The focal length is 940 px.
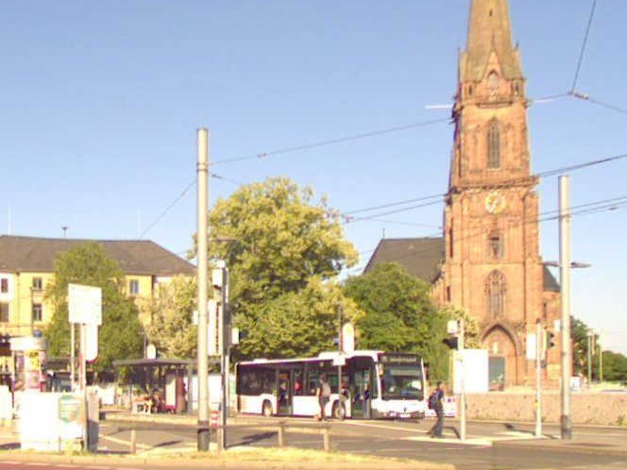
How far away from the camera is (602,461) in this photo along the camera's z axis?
2142 cm

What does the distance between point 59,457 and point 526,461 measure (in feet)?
33.6

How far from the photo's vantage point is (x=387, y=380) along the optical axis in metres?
40.5

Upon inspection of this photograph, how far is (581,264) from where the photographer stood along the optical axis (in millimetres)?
28174

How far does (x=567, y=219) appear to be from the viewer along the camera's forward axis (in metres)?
28.0

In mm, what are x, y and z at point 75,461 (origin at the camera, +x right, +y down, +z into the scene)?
(-4474, 4149, 17106)

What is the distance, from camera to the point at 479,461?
2089 centimetres

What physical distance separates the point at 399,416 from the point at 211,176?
64.2 ft

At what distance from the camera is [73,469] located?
16.1 m

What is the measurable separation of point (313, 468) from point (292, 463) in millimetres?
687

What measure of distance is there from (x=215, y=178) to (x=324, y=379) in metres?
15.1

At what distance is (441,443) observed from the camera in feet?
92.7

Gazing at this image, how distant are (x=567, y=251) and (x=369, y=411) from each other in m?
15.9

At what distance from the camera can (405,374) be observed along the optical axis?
3928 cm

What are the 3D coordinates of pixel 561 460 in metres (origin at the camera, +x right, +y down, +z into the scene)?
(5.39, 4.87, 21.79)

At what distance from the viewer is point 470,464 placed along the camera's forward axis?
20.3 metres

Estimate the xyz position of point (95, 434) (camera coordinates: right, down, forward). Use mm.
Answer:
(-4647, 4135, 19535)
